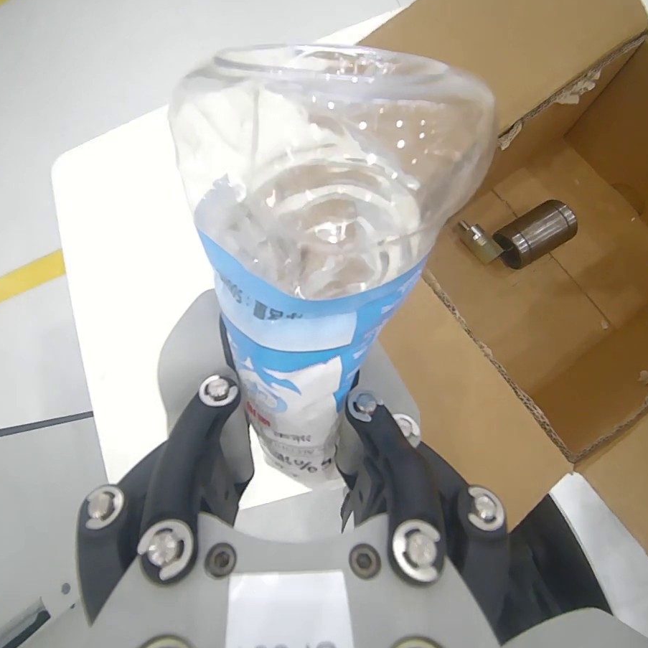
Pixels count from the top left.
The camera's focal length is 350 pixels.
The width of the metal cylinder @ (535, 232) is 49mm.
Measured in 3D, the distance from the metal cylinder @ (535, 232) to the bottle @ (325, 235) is 386mm.
